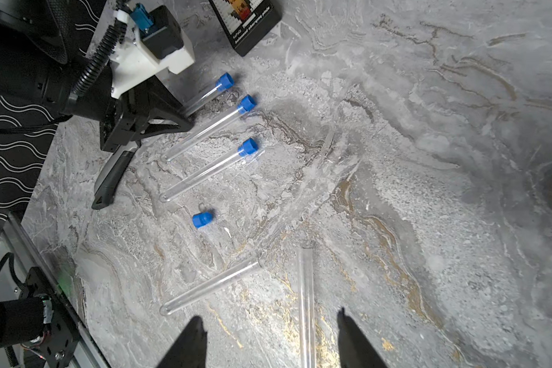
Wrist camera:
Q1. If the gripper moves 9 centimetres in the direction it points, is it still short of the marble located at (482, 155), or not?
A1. yep

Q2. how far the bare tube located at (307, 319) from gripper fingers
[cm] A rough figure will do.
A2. 16

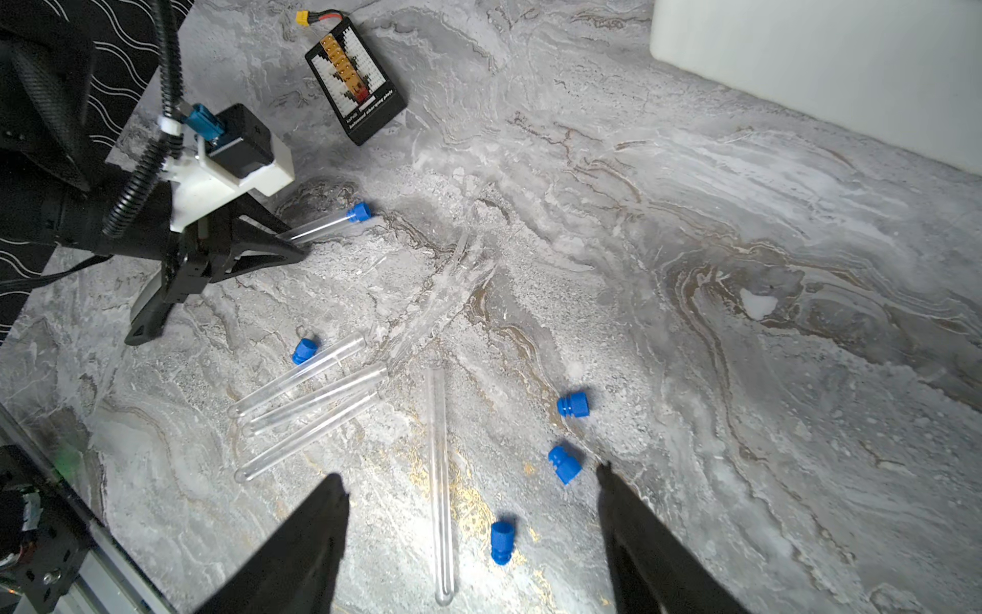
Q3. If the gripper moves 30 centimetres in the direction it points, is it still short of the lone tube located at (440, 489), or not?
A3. nope

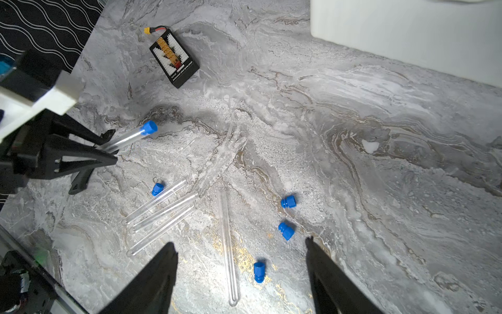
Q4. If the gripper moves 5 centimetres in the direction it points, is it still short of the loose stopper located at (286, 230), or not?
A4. yep

